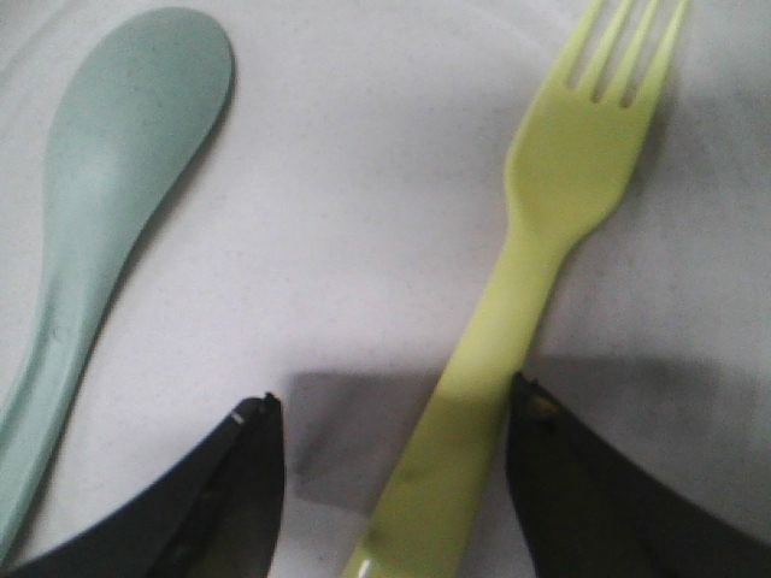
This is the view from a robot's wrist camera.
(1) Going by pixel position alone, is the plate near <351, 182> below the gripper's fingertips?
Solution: no
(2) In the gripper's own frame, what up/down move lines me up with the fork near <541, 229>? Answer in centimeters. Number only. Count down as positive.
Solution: -3.6
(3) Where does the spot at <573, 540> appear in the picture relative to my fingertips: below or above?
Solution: below
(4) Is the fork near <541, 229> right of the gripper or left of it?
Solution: right
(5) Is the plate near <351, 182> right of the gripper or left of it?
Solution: left
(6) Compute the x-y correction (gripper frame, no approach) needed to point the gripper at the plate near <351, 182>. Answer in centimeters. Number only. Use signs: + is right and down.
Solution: [-1.0, -4.2]
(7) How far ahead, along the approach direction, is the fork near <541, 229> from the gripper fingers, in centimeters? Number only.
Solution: 2.2
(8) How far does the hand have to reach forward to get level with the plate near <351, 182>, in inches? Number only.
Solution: 1.6
